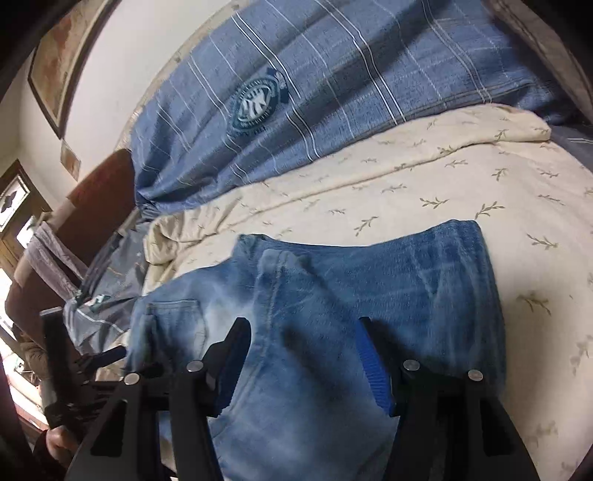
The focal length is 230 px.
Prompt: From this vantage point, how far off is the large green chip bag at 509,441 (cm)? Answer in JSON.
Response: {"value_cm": null}

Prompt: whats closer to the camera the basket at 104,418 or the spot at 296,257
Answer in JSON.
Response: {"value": null}

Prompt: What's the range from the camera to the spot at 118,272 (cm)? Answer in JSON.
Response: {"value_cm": 47.9}

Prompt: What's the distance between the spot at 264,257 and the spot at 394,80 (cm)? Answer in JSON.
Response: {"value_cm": 34.3}

